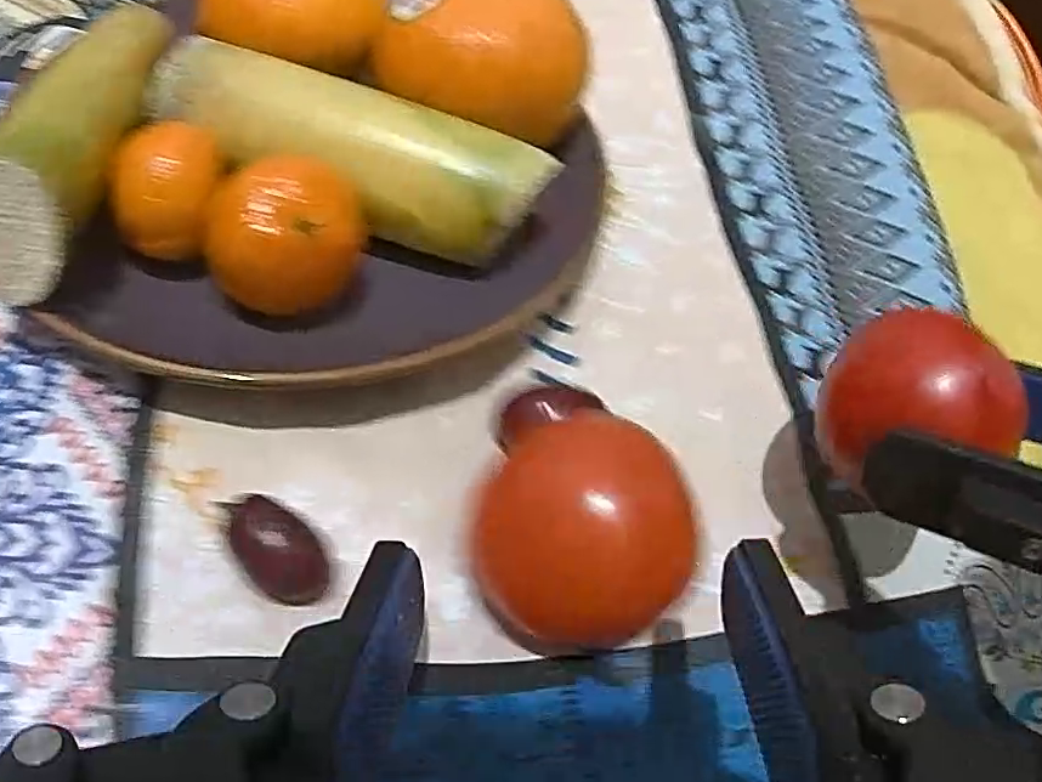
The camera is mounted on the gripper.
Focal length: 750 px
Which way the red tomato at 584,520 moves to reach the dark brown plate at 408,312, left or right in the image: left.
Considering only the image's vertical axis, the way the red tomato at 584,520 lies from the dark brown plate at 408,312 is down.
